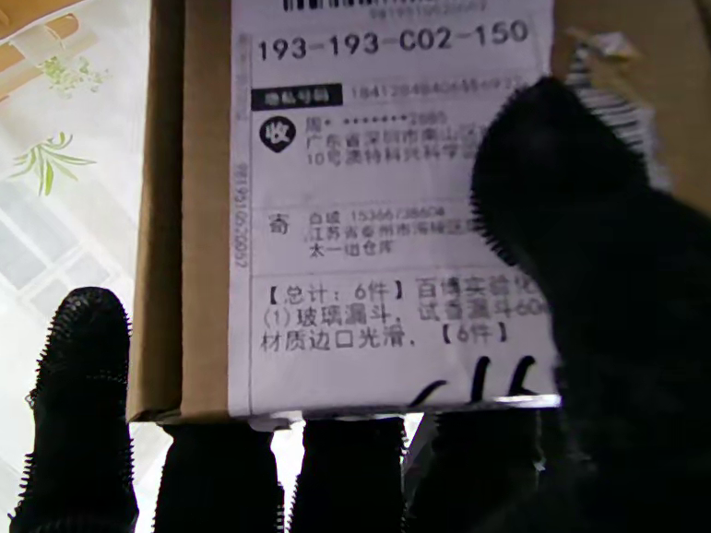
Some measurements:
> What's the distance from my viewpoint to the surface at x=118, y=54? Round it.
About 60cm.
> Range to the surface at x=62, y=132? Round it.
About 54cm.
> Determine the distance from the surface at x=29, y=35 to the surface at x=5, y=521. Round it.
About 51cm.
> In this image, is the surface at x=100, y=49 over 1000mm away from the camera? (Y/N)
N.
